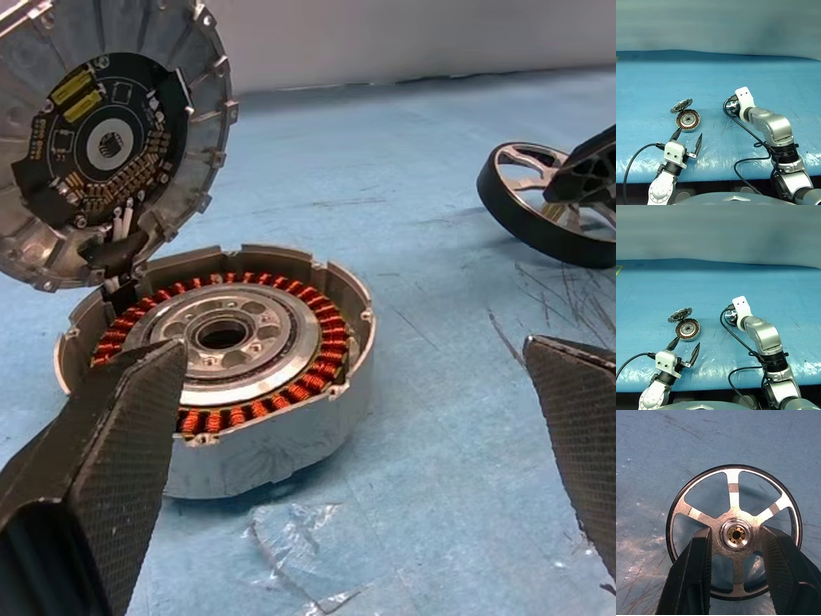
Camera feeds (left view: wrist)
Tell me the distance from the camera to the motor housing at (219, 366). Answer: Depth: 160 mm.
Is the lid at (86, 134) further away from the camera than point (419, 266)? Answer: no
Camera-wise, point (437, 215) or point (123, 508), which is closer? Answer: Point (123, 508) is closer.
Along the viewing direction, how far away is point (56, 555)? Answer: Roughly 61 mm from the viewpoint.
